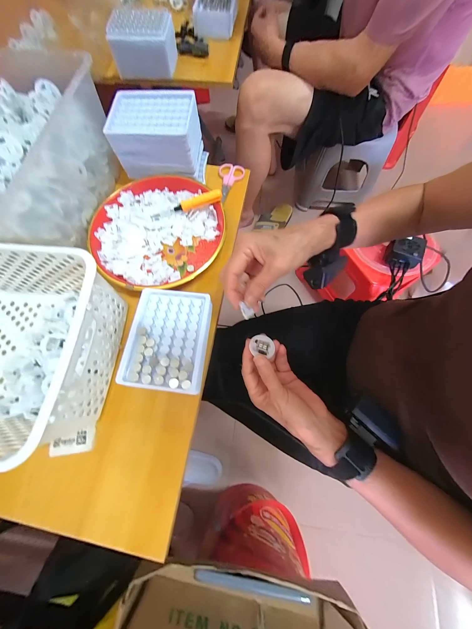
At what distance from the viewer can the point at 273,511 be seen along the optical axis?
557mm

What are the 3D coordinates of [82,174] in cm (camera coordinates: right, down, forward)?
(-23.6, -21.4, 33.0)

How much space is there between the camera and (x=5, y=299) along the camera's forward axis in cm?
34.2

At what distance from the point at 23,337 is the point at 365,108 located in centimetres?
95.4

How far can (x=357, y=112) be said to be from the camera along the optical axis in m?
0.620

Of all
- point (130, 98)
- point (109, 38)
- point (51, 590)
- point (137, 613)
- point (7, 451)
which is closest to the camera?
point (7, 451)

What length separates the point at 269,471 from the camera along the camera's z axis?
2.295 feet

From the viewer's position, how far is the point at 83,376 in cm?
23.0

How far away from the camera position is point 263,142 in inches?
24.78

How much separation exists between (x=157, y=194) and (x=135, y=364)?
30.5 centimetres

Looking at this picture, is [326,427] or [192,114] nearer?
[326,427]

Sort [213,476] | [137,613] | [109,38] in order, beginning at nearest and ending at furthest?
1. [137,613]
2. [109,38]
3. [213,476]

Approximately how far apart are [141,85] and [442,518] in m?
0.939

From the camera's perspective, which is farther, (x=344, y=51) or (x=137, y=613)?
(x=344, y=51)

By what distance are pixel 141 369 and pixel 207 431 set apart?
1.895 feet

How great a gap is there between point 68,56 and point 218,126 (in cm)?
111.8

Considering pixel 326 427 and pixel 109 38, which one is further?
pixel 109 38

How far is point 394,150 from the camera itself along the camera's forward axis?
1.010m

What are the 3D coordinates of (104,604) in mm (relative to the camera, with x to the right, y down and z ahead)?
(-261, 575, 427)

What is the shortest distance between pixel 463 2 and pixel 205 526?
1.399 m

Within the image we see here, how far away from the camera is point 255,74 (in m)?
0.488

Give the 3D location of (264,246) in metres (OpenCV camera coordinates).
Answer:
(0.030, -0.073, 0.231)

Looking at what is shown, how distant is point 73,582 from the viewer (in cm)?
41.0
